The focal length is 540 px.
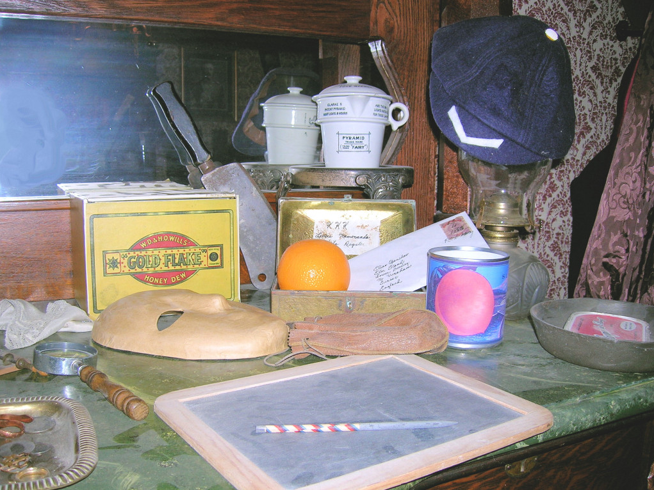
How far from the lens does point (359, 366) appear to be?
635 millimetres

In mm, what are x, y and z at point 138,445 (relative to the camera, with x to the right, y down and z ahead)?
(-164, 174, 467)

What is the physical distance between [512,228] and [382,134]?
294mm

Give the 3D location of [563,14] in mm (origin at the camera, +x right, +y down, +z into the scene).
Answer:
(556, -543, 1267)

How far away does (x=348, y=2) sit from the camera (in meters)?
1.07

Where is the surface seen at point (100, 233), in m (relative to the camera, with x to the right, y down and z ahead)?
(-0.32, -0.02, 0.77)

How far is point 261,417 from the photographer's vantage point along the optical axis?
50 cm

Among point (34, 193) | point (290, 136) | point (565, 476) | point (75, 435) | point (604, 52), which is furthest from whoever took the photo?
point (604, 52)

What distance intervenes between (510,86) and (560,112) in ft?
0.30

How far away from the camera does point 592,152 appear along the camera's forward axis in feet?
4.62

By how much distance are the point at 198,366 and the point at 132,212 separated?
0.87 ft

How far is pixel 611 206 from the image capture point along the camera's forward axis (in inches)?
41.7

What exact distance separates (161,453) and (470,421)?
0.91 ft

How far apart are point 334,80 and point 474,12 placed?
321 mm

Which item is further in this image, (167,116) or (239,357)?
(167,116)

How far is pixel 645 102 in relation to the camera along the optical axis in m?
1.02

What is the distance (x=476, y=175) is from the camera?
960 mm

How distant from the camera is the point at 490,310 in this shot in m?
0.71

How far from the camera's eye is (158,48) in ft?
3.15

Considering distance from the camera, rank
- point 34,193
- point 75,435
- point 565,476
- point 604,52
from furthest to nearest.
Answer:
point 604,52 > point 34,193 > point 565,476 > point 75,435

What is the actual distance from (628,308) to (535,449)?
323 mm

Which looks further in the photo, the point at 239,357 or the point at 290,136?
the point at 290,136
